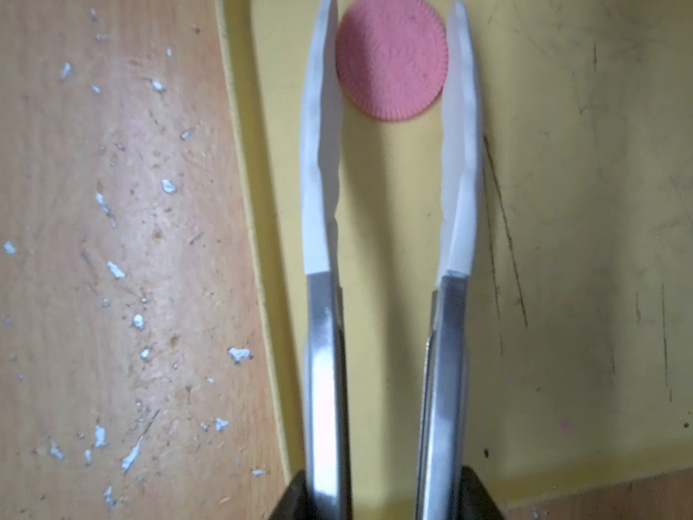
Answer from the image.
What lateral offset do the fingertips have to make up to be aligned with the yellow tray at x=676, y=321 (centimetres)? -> Right 14.0 centimetres
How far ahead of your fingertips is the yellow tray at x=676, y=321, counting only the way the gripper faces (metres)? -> 0.083 metres
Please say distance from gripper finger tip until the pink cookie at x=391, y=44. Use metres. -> 0.137 metres
